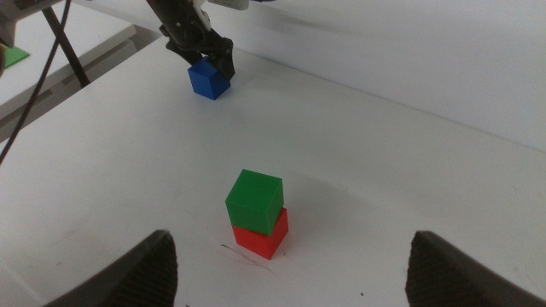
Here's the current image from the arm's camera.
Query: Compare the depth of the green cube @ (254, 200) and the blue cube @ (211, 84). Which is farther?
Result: the blue cube
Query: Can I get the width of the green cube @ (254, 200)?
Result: 63 millimeters
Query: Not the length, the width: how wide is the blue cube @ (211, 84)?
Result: 70 millimeters
